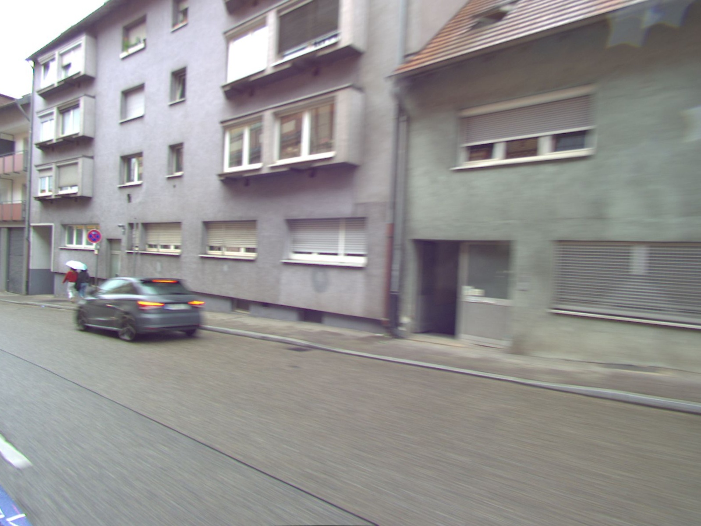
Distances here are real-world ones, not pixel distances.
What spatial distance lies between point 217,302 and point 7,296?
68.2 feet

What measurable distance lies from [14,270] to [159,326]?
23.6 m

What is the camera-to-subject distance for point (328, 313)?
1138 centimetres

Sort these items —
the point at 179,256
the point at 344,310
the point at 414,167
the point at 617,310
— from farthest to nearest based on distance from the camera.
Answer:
1. the point at 179,256
2. the point at 344,310
3. the point at 414,167
4. the point at 617,310

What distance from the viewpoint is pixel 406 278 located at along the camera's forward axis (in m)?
9.82

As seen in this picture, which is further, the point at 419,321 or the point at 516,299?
the point at 419,321

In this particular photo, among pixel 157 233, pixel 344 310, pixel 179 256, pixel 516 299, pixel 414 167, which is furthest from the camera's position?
pixel 157 233

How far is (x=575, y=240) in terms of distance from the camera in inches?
305

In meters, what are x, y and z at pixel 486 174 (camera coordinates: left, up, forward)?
(-2.65, 1.68, 8.70)

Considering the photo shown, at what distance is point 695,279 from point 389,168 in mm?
5899

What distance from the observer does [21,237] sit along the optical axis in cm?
2467

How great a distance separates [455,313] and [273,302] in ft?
16.9

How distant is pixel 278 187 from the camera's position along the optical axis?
497 inches

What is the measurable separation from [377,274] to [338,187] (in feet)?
8.10

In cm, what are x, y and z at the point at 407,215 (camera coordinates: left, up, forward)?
(-125, 103, 982)

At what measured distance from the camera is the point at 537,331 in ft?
26.4

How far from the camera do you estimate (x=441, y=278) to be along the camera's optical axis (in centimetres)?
1147

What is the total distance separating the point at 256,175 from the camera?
12.8m

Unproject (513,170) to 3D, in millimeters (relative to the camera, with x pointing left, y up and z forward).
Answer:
(-3044, 1686, 8364)

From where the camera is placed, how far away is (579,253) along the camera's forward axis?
7.78 m

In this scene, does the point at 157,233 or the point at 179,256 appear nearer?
the point at 179,256

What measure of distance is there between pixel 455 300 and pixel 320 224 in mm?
4280
